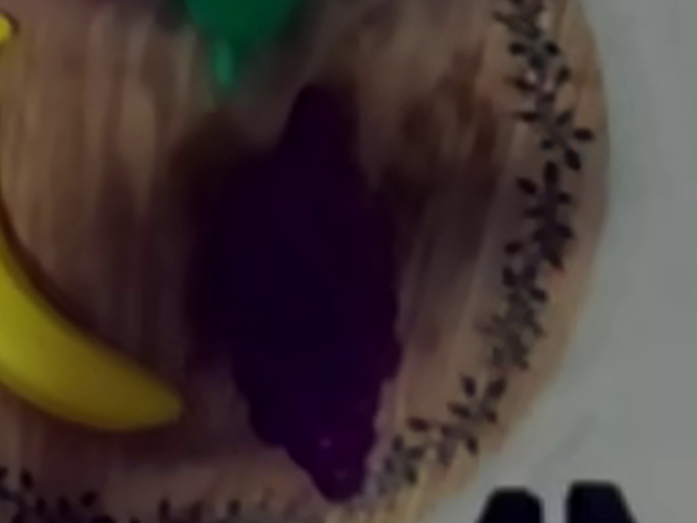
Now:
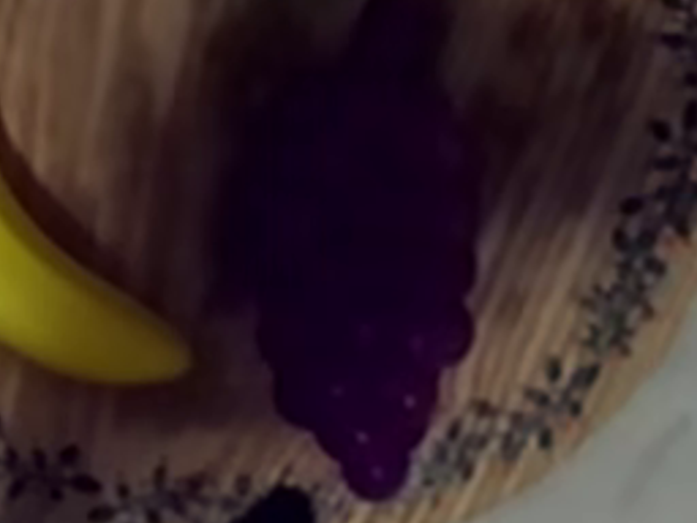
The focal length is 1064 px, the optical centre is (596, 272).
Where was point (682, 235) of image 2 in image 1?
[556, 267]
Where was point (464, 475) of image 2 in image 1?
[410, 482]
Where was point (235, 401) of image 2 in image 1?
[219, 439]
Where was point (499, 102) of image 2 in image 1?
[400, 180]
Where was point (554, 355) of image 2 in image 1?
[468, 375]
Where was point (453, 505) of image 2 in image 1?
[405, 509]
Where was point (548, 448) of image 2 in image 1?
[475, 452]
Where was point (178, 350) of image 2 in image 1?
[171, 398]
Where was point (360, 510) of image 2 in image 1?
[331, 519]
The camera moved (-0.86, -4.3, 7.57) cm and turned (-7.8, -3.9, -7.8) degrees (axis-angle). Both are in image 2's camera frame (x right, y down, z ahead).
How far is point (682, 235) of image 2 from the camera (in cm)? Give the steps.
Match in image 1: (556, 267)
Lens distortion: small
Corrected for the turn = (556, 267) rotated by (7.8, 3.9, 7.8) degrees = (639, 121)
Shift in y = 121 - 235 = -114 px
Pixels from centre = 121 - 272 = -151 px
Depth = (focal length · move down - pixels from centre · move ahead) / shift = (1064 · (-4.3) - (-151) · 7.57) / (-114) = (-4575.2 - (-1143.07)) / (-114) = -3432.13 / (-114) = 30.1 cm
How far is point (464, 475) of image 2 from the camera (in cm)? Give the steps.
Match in image 1: (410, 482)
Lens distortion: small
Corrected for the turn = (410, 482) rotated by (7.8, 3.9, 7.8) degrees = (470, 312)
Shift in y = 312 - 475 = -163 px
Pixels from centre = 312 - 272 = 40 px
Depth = (focal length · move down - pixels from centre · move ahead) / shift = (1064 · (-4.3) - 40 · 7.57) / (-163) = (-4575.2 - 302.8) / (-163) = -4878 / (-163) = 29.9 cm
